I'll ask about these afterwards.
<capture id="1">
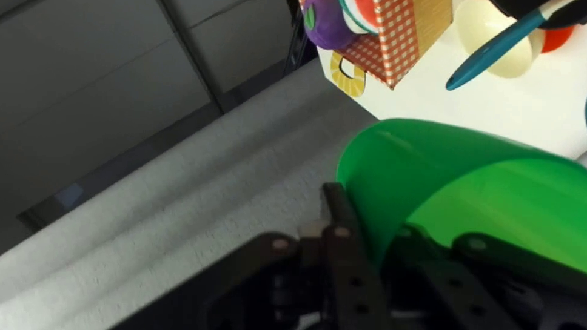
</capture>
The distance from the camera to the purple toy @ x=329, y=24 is fifty-two centimetres.
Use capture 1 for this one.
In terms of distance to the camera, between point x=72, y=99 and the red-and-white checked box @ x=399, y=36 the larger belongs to point x=72, y=99.
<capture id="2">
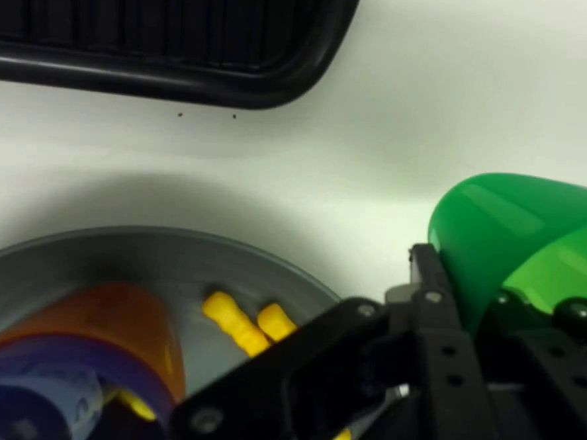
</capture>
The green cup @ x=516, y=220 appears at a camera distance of thirteen centimetres.
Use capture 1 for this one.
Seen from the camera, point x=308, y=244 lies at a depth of thirteen centimetres.
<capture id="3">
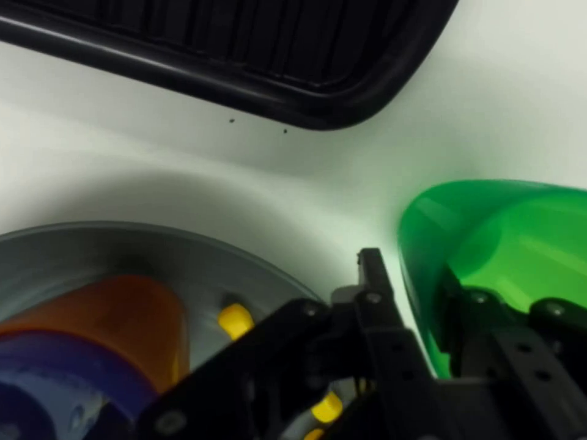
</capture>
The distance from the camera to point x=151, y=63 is eighteen centimetres.
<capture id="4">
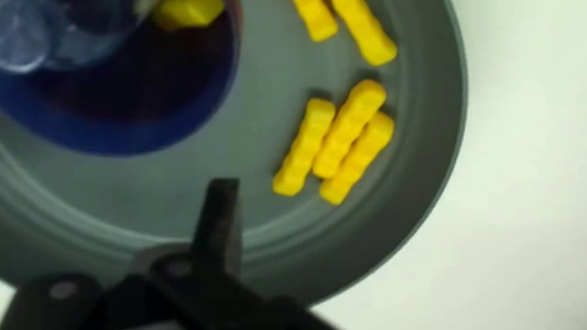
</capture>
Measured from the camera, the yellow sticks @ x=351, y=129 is thirty-one centimetres away.
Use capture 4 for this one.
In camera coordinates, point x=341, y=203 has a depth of thirty-four centimetres.
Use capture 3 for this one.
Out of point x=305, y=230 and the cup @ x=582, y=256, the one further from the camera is point x=305, y=230.
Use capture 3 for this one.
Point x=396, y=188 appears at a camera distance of twenty-two centimetres.
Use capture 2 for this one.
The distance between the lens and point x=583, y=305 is eleven centimetres.
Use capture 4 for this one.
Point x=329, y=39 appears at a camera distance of twenty-nine centimetres.
